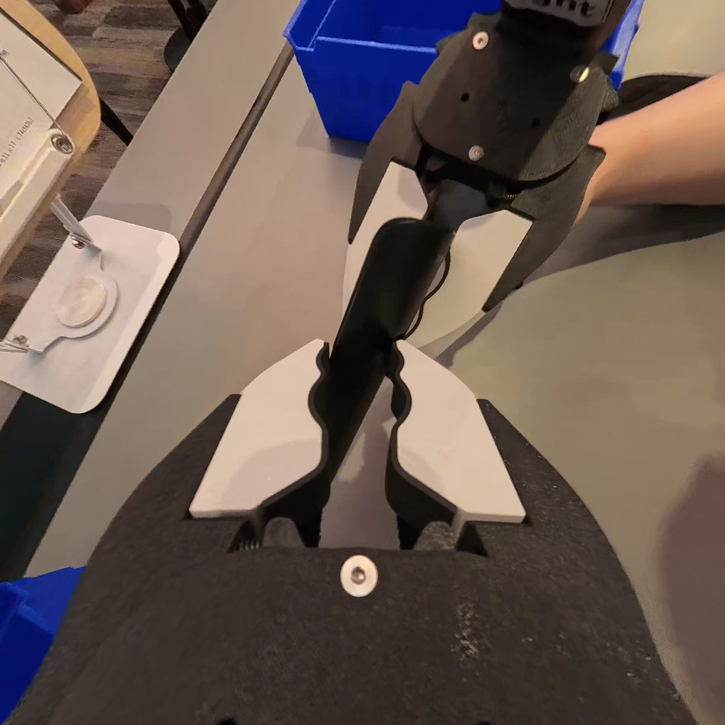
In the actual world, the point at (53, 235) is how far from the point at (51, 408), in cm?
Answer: 169.7 cm
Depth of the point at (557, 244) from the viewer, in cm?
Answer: 12.6 cm
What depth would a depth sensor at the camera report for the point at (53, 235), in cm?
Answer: 143.4 cm
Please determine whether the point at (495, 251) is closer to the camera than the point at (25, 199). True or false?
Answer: True
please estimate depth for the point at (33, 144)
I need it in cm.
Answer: 22.2 cm
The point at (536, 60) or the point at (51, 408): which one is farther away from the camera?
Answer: The point at (51, 408)
